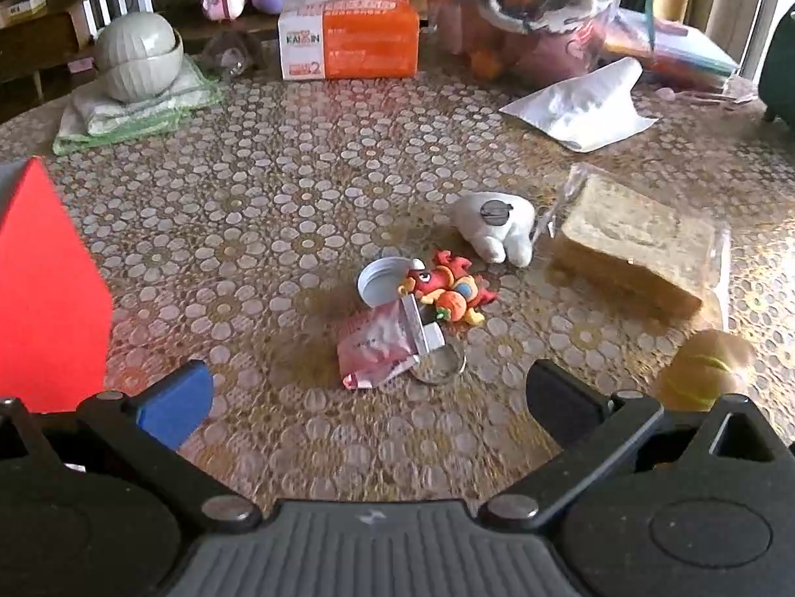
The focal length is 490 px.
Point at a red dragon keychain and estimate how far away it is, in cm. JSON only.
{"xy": [449, 290], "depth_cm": 24.5}
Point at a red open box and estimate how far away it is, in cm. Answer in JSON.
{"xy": [25, 282], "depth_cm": 16.1}
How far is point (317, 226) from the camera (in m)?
0.306
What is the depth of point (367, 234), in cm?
30.1
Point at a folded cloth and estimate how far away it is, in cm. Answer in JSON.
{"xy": [110, 119], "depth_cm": 39.2}
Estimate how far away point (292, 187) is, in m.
0.333
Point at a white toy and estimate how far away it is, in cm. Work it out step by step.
Position in the image: (495, 221)
Endpoints: (454, 226), (532, 232)
Size in pixels = sqrt((532 - 454)**2 + (232 - 226)**2) = 78 px
Actual size ~ 4.6 cm
Depth = focal length * actual size / size in pixels = 490 * 4.6 / 78 = 28.9 cm
